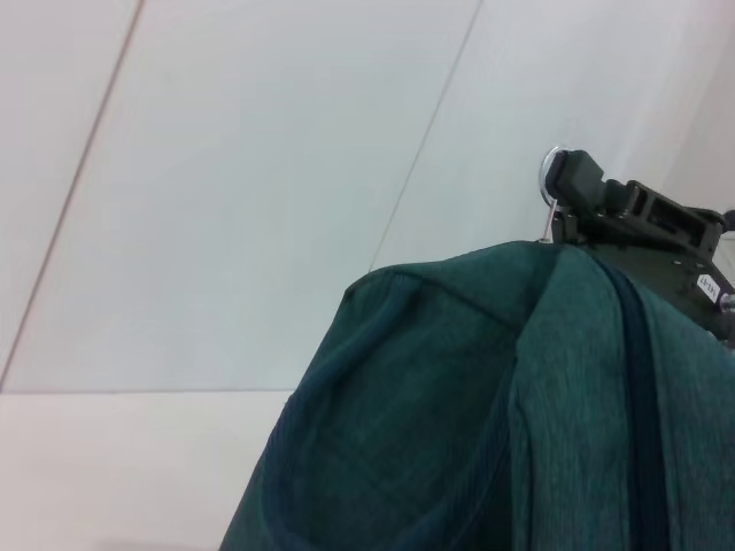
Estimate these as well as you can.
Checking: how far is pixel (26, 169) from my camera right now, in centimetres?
41.7
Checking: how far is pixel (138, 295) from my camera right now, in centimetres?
52.3
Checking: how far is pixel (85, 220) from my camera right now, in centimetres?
46.2
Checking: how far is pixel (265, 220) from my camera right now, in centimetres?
60.0
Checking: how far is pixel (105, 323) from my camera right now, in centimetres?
51.0
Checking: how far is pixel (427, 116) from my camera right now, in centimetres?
73.0
